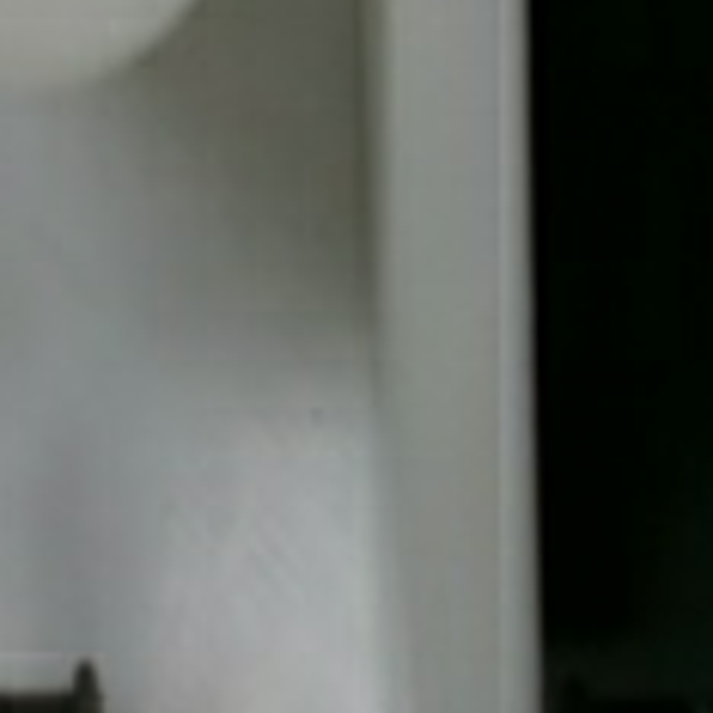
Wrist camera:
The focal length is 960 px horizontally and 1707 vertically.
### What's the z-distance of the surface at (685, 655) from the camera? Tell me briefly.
That's 9.7 centimetres.

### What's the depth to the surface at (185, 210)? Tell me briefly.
Somewhere near 8.0 centimetres.

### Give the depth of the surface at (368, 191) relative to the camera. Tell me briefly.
Its depth is about 8.2 centimetres.

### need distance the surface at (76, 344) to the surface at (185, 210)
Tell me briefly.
Close to 1.2 centimetres.

